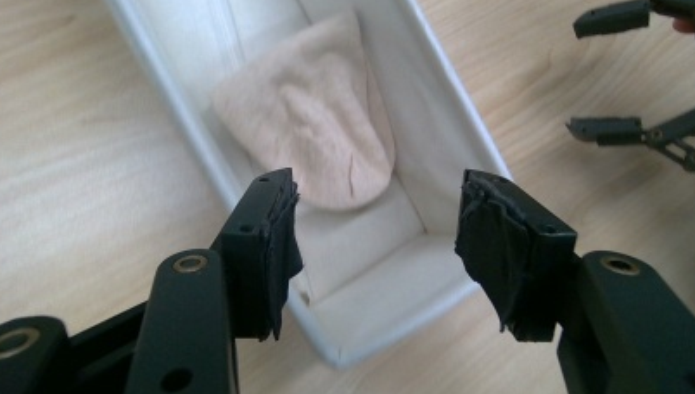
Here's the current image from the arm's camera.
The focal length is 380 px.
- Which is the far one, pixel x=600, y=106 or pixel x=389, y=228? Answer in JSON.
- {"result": "pixel x=600, y=106"}
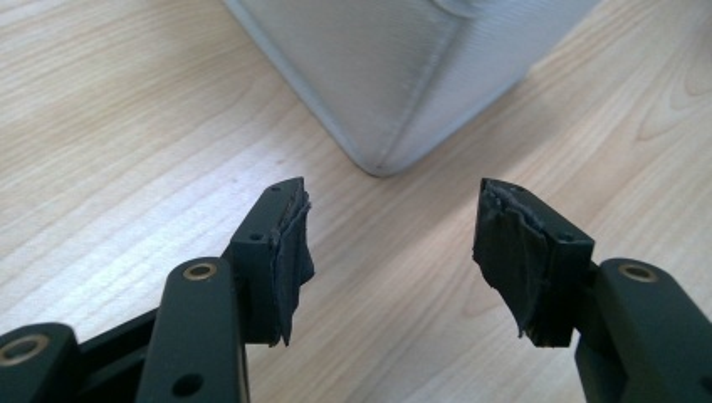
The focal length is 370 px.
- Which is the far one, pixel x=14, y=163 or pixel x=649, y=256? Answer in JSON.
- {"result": "pixel x=649, y=256"}
